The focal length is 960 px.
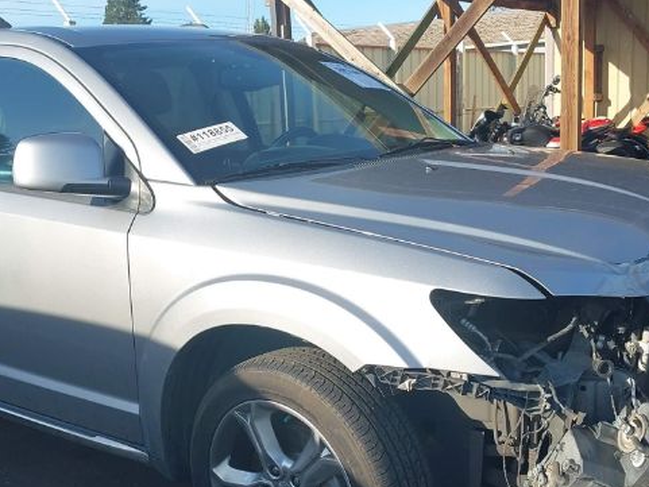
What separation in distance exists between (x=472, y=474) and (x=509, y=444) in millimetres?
157

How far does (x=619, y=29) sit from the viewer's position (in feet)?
46.0

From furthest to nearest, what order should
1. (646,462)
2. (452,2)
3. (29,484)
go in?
(452,2), (29,484), (646,462)

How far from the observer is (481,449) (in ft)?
8.71

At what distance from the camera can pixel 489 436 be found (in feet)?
8.80

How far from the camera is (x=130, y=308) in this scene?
316cm

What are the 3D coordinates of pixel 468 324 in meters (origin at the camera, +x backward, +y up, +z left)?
(-2.53, -0.21, -0.38)

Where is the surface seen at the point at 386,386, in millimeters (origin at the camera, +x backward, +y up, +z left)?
(-2711, -404, -175)

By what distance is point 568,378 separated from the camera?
99.9 inches

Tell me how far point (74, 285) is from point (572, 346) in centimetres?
169

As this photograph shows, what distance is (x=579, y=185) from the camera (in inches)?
128

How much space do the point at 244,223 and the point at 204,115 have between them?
2.32 feet

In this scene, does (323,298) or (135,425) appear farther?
(135,425)

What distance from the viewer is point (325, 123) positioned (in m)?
3.81

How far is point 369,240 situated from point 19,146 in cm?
124

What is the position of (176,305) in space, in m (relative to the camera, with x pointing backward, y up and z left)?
(-3.02, -0.20, 0.47)

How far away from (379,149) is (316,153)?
31cm

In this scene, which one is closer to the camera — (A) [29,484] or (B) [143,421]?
(B) [143,421]

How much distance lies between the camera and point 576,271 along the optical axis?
2.52 meters

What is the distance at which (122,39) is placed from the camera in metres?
3.77

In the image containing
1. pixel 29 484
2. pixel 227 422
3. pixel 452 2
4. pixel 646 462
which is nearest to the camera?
pixel 646 462

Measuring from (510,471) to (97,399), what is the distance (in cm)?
147

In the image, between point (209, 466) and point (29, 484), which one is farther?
point (29, 484)
